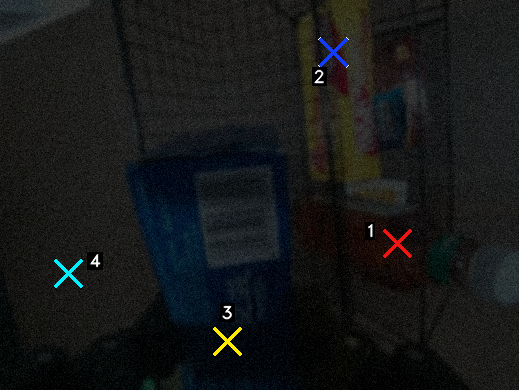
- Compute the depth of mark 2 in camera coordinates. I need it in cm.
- 33.3cm
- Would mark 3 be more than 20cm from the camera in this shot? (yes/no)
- no
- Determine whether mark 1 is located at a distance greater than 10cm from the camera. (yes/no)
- yes
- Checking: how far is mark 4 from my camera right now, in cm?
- 103.0cm
